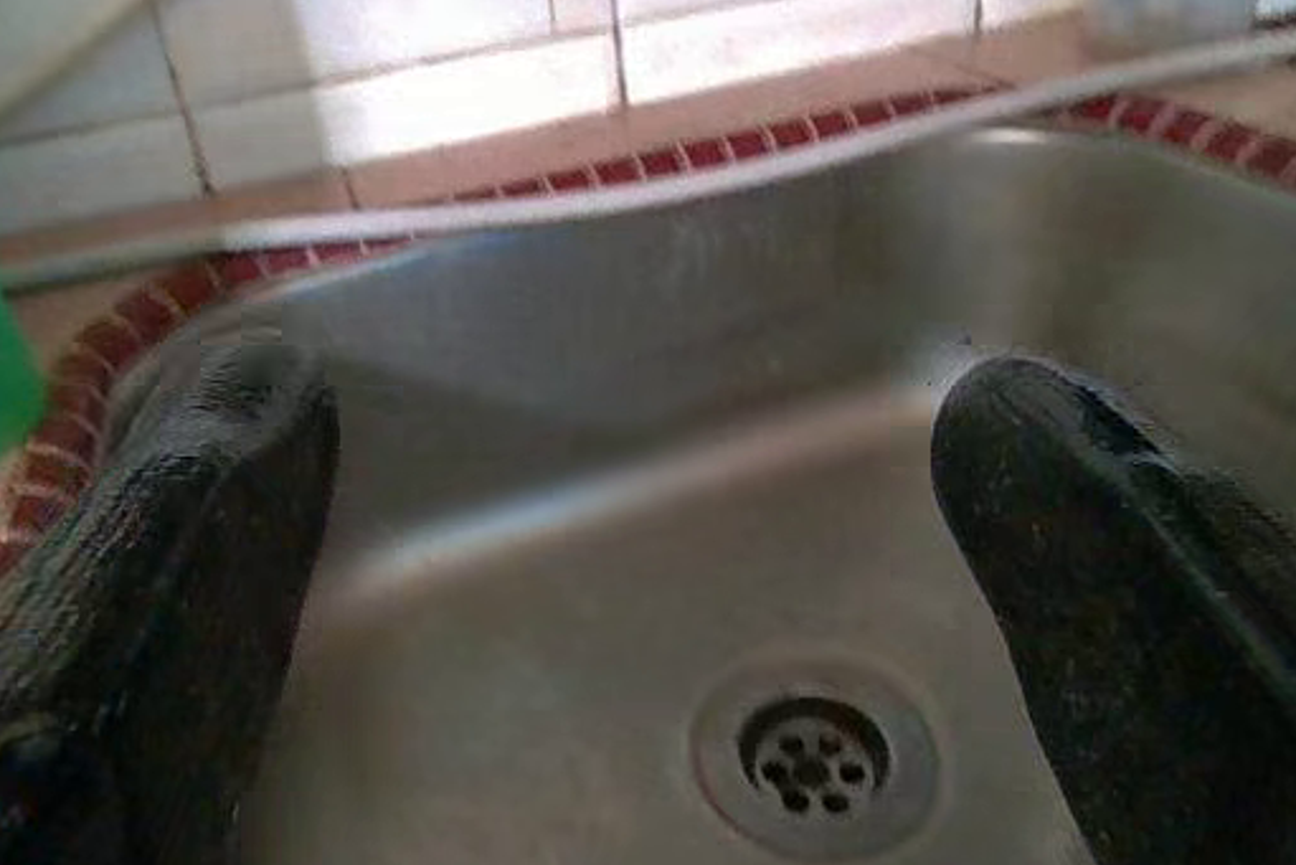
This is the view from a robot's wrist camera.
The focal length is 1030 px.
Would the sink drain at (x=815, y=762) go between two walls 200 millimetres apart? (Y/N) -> Y
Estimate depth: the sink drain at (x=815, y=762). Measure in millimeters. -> 341 millimetres
